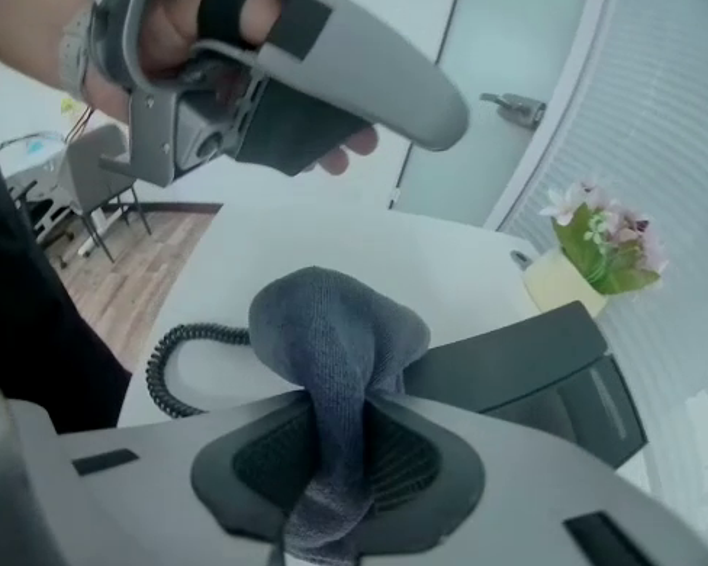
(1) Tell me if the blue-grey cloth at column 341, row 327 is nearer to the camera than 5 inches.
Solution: yep
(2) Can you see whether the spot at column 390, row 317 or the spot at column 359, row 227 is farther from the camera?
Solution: The spot at column 359, row 227 is the more distant one.
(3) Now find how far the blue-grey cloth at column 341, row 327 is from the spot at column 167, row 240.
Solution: About 71.5 inches, straight-line.
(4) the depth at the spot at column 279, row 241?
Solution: Depth: 9.8 inches.
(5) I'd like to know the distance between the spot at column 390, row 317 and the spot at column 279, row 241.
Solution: Around 7.3 inches, point to point.
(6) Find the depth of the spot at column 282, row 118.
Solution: The camera is 3.6 inches from the spot at column 282, row 118.
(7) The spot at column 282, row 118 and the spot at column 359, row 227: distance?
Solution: They're about 8.4 inches apart.
